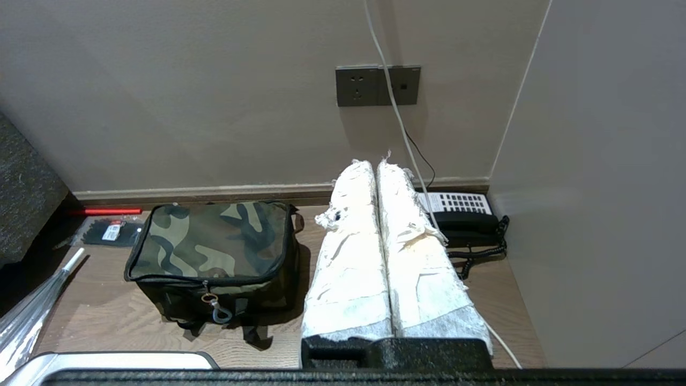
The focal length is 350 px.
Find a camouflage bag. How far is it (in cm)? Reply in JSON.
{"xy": [214, 242], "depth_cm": 71.5}
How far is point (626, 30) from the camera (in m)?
0.461
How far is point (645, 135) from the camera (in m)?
0.436
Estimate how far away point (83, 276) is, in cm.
87.6
